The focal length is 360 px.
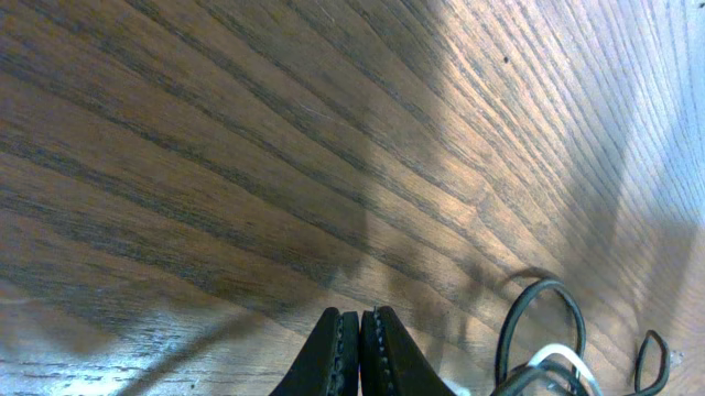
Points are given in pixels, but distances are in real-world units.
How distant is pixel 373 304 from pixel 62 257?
0.277 ft

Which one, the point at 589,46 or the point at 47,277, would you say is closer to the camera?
the point at 47,277

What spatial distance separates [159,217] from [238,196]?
1.7 cm

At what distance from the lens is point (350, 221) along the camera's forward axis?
0.343 ft

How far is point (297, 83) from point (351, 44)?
0.058 ft

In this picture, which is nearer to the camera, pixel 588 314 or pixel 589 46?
pixel 589 46

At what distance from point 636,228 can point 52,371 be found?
0.992 ft

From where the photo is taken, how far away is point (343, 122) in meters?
0.094

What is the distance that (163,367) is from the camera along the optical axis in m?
0.086

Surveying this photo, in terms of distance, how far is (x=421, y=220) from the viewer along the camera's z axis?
0.398 feet

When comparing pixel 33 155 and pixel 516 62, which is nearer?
pixel 33 155

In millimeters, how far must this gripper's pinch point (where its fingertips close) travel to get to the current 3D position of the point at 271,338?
24

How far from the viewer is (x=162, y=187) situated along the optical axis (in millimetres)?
75

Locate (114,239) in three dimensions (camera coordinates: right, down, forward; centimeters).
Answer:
(-4.9, 0.8, 7.2)

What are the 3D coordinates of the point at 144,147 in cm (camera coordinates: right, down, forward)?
(-4.2, -1.0, 7.1)

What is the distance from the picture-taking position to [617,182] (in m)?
0.201

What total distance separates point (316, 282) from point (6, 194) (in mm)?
70

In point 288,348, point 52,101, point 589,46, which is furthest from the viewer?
point 589,46

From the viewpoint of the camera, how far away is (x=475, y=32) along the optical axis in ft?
0.365

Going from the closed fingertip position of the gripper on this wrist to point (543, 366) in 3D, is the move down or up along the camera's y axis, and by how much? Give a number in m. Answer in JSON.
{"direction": "down", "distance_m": 0.066}

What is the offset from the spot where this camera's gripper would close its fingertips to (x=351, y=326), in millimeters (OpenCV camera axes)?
(0, -1, -5)

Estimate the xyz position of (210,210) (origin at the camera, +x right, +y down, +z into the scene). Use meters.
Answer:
(-0.033, 0.003, 0.082)

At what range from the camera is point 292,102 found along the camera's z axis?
0.085 meters

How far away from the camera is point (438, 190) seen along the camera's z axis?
0.122 meters

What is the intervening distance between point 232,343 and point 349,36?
85 millimetres

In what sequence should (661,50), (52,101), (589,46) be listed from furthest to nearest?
(661,50), (589,46), (52,101)

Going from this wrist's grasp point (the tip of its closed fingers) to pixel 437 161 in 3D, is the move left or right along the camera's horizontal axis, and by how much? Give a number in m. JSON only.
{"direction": "right", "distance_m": 0.028}
